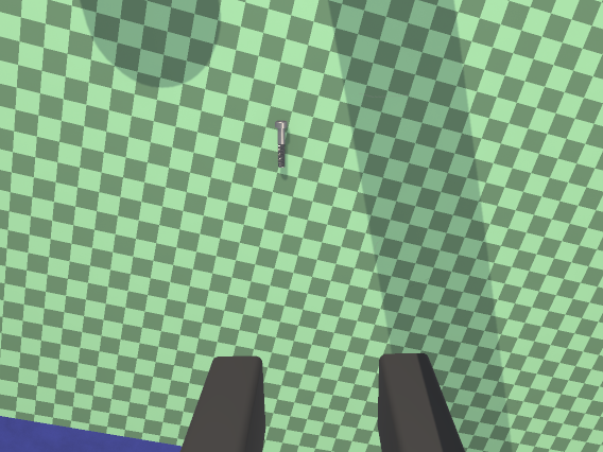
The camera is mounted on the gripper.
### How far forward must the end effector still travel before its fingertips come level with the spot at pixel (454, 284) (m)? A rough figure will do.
0.24

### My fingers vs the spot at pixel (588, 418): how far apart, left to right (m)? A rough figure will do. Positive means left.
-0.23

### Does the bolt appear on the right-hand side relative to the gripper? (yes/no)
No.

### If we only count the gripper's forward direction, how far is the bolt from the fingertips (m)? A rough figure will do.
0.23

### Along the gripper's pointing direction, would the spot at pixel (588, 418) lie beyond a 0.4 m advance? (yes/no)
No.

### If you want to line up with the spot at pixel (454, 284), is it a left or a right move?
right

